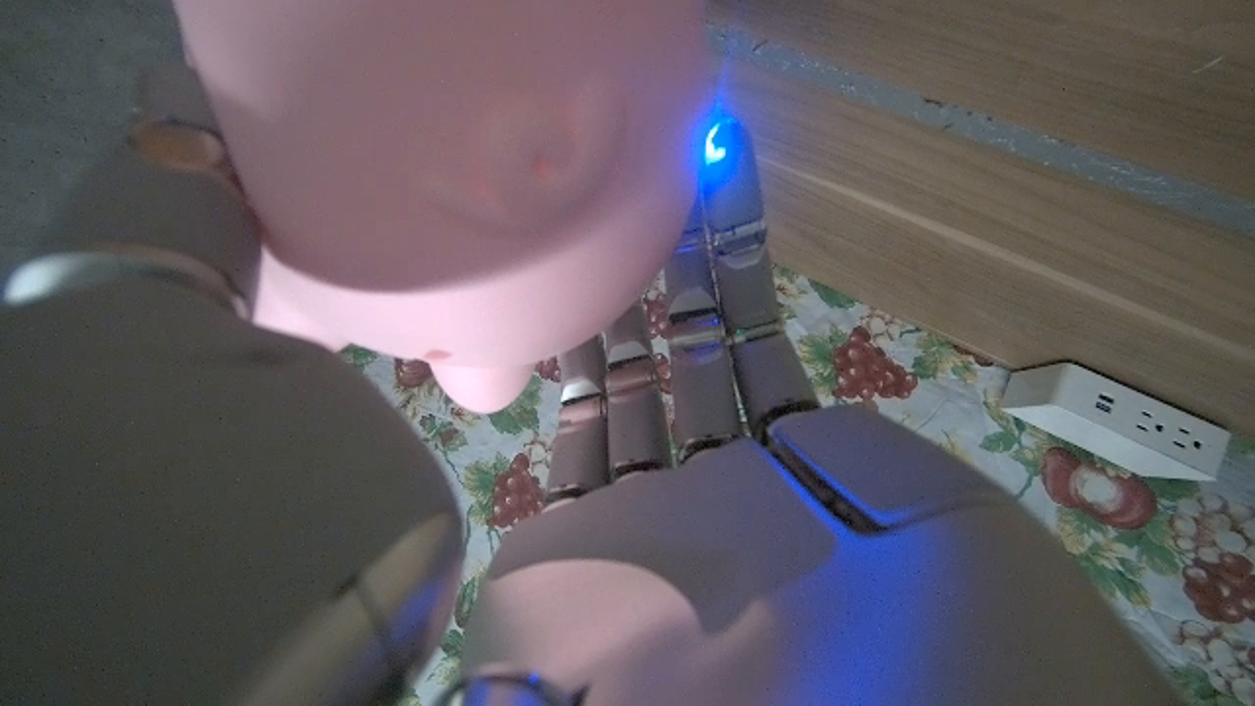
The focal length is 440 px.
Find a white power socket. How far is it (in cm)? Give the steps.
Location: (1079, 404)
Edge pixels: (1100, 455), (1130, 389)
Apparent size = sqrt((1130 - 1100)**2 + (455 - 389)**2) = 72 px
True size ~ 7.0 cm
Depth = focal length * true size / apparent size = 440 * 7.0 / 72 = 42.8 cm
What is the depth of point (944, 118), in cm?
27.2
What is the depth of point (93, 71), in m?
0.538
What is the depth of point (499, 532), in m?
0.516
